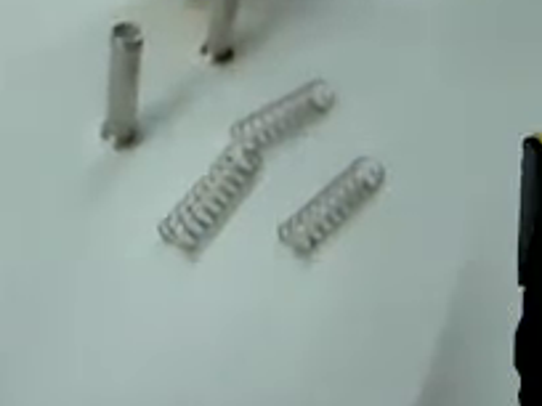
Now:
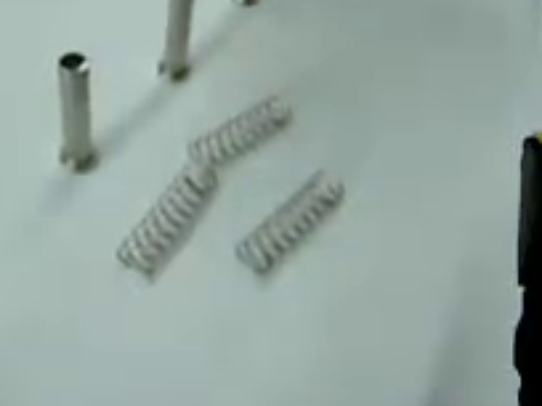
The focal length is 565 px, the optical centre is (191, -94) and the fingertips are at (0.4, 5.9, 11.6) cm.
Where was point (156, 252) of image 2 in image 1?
[198, 229]
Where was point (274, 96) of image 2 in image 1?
[318, 81]
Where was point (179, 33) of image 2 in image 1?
[224, 16]
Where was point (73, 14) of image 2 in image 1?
out of view
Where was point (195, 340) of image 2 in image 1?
[234, 320]
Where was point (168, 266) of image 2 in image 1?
[210, 244]
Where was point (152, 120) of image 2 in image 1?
[196, 100]
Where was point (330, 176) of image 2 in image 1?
[372, 161]
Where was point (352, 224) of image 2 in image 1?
[389, 209]
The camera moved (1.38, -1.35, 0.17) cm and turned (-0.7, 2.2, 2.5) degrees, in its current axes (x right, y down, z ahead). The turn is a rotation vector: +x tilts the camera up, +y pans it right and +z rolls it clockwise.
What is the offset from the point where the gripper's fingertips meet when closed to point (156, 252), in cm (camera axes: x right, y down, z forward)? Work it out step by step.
In image 1: (198, 229)
Lens distortion: too large to triangulate
Estimated depth ≈ 18.6 cm
Right of the camera ≈ -1.3 cm
Down from the camera ≈ 13.2 cm
From the fingertips = (right, down, depth) - fingertips = (-1.3, 13.2, 18.6) - (0.4, 5.9, 11.6) = (-1.7, 7.3, 7.0) cm
Between the fingers? no
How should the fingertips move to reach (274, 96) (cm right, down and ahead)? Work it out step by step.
In image 1: (318, 81)
Lens distortion: large, but it has little effect on this depth
Corrected for the turn = (318, 81) rotated by (0.7, -2.2, -2.5) degrees = (302, 67)
Shift in y = 67 - 96 = -29 px
Pixels from centre = 67 - (-94) = 161 px
Depth = (focal length * move down - pixels from centre * move ahead) / shift = (565 * (-1.35) - 161 * 0.17) / (-29) = (-762.75 - 27.37) / (-29) = -790.12 / (-29) = 27.2 cm
Right of the camera ≈ 4.2 cm
Down from the camera ≈ 9.7 cm
From the fingertips = (right, down, depth) - fingertips = (4.2, 9.7, 27.2) - (0.4, 5.9, 11.6) = (3.8, 3.8, 15.6) cm
Between the fingers? no
